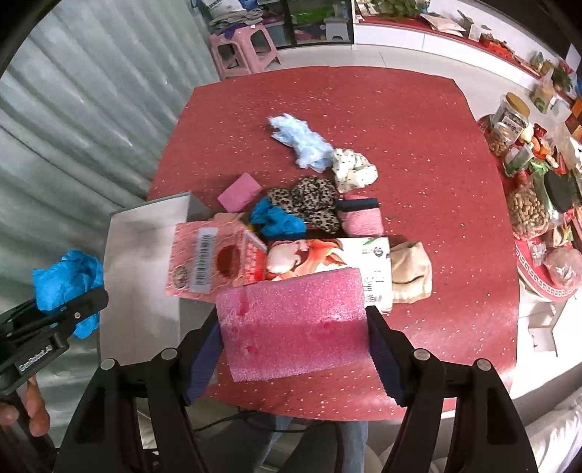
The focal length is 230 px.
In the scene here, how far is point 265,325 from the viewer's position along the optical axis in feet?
0.329

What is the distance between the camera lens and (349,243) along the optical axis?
0.266 meters

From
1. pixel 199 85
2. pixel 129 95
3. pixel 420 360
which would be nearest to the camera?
pixel 420 360

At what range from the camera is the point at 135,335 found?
1.098 feet

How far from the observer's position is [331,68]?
0.469m

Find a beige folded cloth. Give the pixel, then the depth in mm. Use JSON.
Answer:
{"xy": [410, 273], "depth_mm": 251}

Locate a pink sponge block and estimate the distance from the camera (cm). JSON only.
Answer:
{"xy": [239, 192], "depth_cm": 37.3}

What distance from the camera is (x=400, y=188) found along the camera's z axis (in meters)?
0.344

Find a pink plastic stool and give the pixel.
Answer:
(243, 51)

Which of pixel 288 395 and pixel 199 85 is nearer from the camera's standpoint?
pixel 288 395

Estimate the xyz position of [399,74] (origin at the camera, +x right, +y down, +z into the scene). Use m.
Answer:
(0.270, -0.418, 0.430)

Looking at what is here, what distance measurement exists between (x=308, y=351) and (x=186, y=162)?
0.472 metres

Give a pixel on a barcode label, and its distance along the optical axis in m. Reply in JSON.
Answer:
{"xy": [207, 262], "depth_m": 0.199}

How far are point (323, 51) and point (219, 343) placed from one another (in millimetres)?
2004

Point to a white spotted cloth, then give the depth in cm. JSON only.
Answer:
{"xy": [353, 168], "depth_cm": 32.9}

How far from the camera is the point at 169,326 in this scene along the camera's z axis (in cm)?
32.7

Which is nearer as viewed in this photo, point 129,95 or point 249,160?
point 249,160

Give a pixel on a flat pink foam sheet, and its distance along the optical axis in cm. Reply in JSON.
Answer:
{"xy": [293, 322], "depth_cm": 10.0}

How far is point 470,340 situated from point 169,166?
666mm

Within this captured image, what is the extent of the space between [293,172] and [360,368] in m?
0.328

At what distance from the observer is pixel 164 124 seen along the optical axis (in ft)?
2.884

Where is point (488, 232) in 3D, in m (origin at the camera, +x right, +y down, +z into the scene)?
(0.338, -0.013, 0.288)

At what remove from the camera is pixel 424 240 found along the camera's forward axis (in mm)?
309
